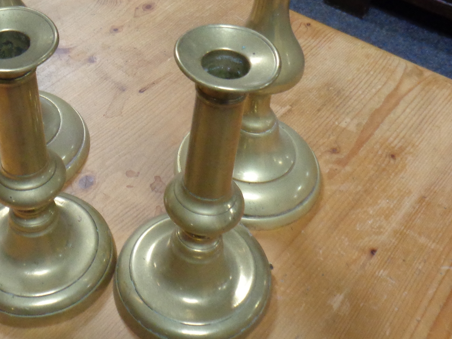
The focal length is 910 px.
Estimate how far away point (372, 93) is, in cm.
74.9
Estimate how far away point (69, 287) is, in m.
0.60
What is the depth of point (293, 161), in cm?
66.9
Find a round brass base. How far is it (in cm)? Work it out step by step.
Location: (191, 289)
Endpoints: (115, 280), (269, 296)
Size in pixels = √((269 - 115)² + (296 - 280)²) = 155 px
Real size ≈ 10.0 cm
Depth = focal length · real size / size in pixels = 910 · 10.0 / 155 = 58.7 cm
